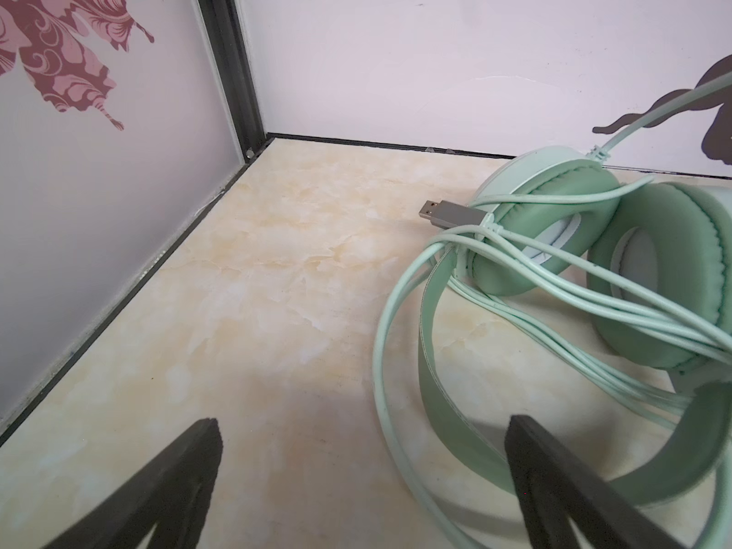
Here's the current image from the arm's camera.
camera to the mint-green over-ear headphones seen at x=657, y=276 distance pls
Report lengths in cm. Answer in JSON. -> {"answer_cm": 16.0}
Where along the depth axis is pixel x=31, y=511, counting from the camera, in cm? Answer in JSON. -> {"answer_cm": 15.5}
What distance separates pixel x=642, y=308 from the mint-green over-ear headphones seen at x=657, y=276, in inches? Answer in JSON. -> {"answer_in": 1.5}
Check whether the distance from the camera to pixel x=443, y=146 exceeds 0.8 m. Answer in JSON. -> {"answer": false}
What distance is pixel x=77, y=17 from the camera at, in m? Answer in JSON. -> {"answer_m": 0.229}
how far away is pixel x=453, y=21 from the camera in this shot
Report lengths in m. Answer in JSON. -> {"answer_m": 0.331}
